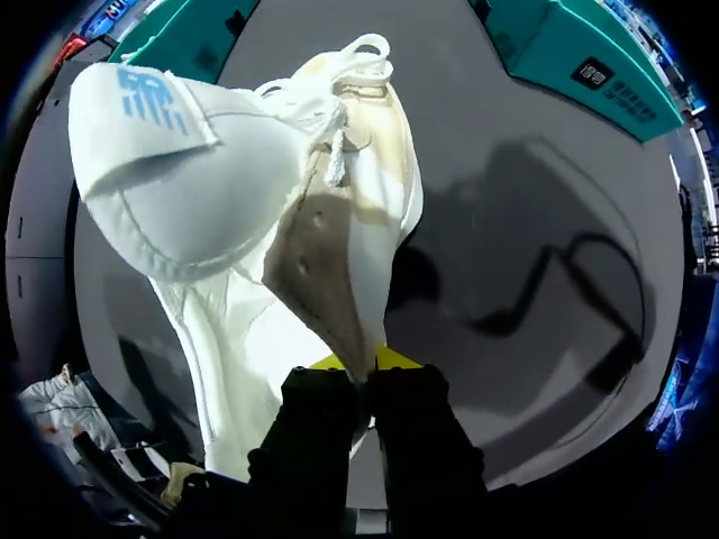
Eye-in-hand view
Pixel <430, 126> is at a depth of 201mm.
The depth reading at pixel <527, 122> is 190mm.
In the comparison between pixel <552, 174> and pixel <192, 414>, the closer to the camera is pixel <552, 174>.
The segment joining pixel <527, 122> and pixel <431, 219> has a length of 173mm.
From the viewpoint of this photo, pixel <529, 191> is 192mm away.
